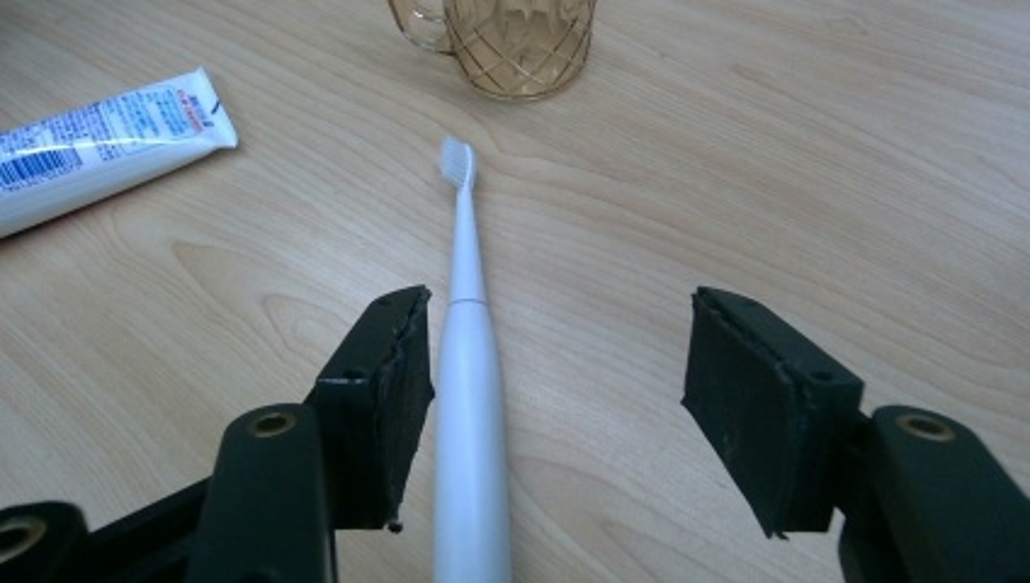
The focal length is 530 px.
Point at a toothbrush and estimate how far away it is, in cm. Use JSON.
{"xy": [474, 540], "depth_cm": 16.9}
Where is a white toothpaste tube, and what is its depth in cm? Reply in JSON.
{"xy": [105, 146], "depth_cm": 24.2}
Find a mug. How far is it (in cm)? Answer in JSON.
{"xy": [516, 42], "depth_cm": 23.4}
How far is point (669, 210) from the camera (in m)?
0.235
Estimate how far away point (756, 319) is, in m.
0.086
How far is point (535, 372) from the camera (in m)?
0.207
